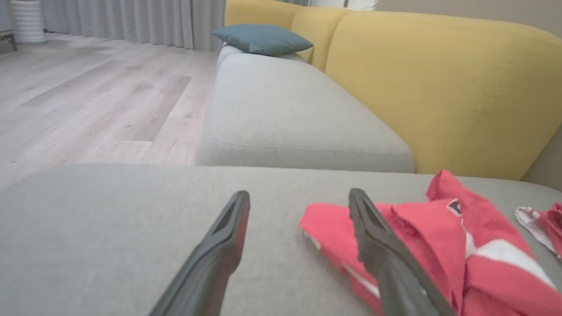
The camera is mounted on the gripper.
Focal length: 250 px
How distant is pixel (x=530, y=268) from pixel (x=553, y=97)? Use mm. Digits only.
639
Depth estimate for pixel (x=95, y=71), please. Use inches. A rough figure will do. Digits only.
78
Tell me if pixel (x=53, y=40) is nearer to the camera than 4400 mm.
Yes.
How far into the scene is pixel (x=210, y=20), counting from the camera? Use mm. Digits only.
3322
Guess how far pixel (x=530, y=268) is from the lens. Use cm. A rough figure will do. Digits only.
15
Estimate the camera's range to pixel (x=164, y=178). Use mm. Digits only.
362
